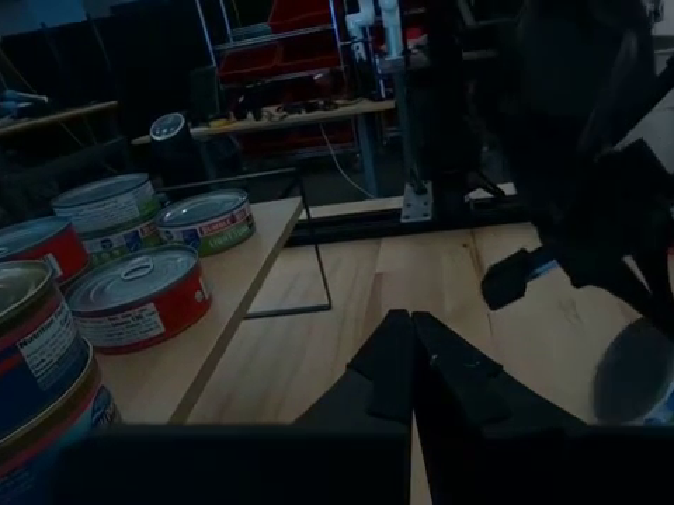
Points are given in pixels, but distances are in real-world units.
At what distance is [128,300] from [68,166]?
3638 millimetres

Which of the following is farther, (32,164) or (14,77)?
(14,77)

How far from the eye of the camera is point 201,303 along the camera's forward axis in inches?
12.03

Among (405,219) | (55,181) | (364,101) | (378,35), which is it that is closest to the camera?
(405,219)

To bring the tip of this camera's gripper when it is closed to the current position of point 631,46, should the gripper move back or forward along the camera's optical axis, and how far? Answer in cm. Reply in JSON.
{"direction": "forward", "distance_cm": 8.3}

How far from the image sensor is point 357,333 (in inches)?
19.78

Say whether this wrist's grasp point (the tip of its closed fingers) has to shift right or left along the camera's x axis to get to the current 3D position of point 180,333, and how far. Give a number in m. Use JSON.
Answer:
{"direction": "left", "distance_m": 0.117}

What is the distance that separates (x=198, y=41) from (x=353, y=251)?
12.099ft

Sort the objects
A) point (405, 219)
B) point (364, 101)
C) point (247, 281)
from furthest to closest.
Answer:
point (364, 101) → point (405, 219) → point (247, 281)

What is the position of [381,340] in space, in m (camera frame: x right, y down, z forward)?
(0.009, 0.017, 0.086)

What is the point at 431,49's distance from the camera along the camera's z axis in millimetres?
543

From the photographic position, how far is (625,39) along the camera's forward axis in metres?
0.19

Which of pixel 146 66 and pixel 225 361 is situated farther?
pixel 146 66

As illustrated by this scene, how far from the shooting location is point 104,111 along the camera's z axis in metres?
3.80

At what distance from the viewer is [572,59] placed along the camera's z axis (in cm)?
20.1

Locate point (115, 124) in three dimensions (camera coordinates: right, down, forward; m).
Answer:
(-1.798, -1.050, 3.880)

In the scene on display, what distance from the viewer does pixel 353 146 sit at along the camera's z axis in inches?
133.12

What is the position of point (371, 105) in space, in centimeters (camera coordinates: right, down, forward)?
(20.1, -83.9, 260.2)

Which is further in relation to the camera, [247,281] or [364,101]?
[364,101]

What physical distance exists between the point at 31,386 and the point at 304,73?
343.2 centimetres

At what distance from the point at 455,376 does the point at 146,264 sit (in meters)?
0.29

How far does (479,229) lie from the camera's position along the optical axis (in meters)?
0.67

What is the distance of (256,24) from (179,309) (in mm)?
3935

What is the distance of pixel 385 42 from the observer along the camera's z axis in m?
2.48

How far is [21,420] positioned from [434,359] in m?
0.16

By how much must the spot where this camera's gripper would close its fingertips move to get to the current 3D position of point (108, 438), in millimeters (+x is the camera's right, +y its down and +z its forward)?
(-37, -6, -72)

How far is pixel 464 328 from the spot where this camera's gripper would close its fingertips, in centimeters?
38.1
